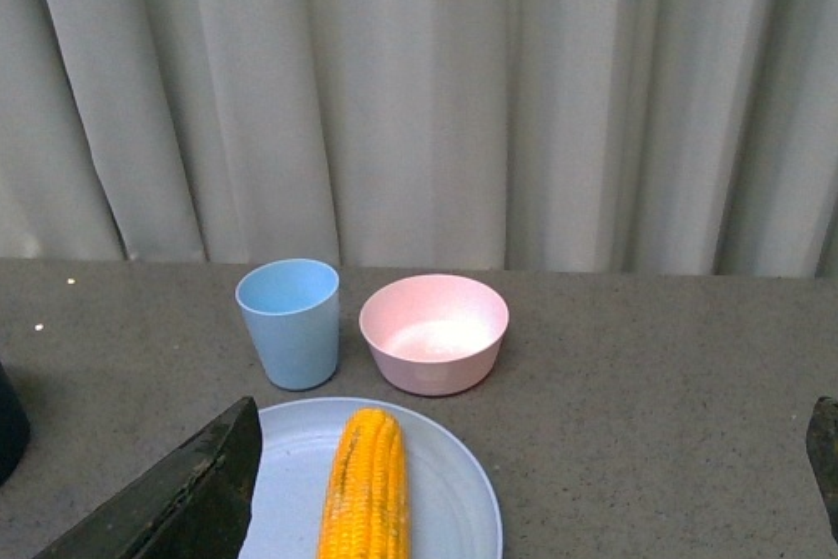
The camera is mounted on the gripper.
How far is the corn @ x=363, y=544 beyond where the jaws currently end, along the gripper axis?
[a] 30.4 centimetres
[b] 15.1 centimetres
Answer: [b]
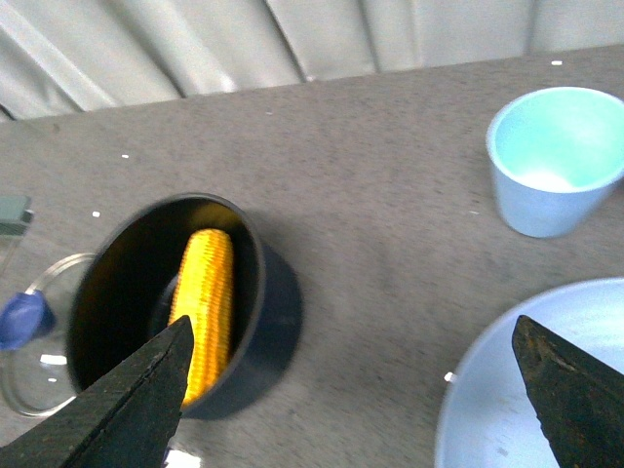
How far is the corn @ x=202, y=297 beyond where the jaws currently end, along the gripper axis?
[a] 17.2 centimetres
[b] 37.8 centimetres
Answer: [a]
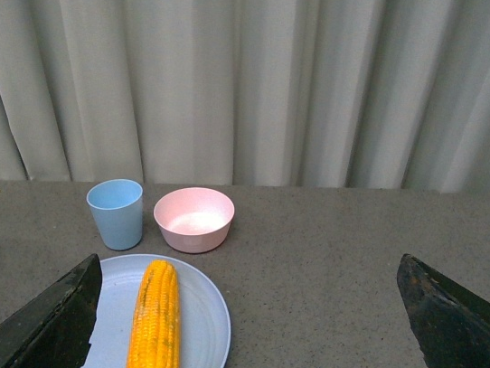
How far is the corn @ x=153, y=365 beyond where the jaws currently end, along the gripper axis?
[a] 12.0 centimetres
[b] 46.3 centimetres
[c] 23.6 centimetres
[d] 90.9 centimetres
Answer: [a]
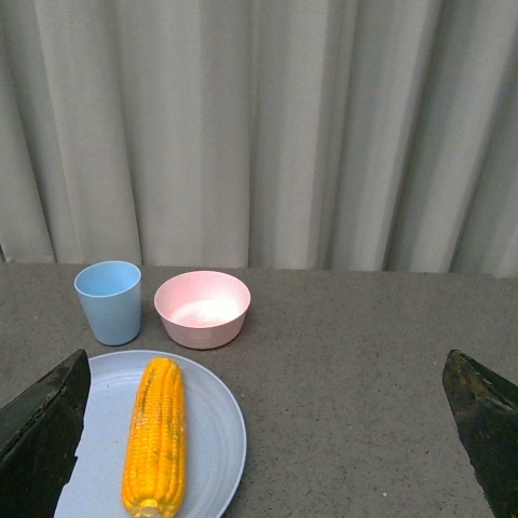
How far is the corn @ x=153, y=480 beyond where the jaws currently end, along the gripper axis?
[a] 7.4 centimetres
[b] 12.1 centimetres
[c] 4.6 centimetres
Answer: [b]
